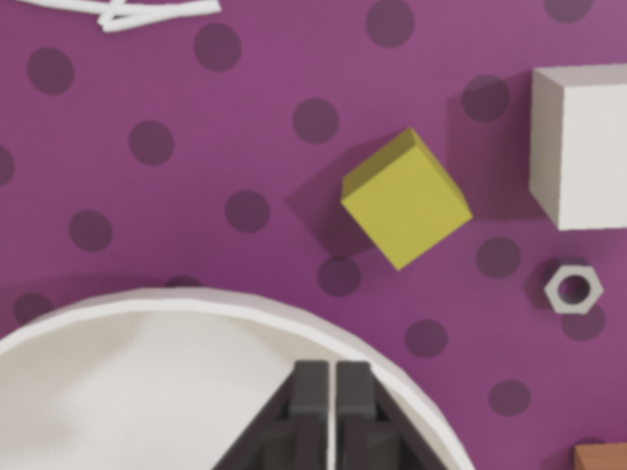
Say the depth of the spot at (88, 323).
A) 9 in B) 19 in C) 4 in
A)
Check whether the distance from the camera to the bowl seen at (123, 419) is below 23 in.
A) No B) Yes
B)
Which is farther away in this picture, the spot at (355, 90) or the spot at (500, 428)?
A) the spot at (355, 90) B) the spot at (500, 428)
B)
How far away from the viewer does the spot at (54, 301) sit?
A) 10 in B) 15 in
A)
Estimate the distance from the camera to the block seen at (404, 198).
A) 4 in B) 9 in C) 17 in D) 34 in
B)
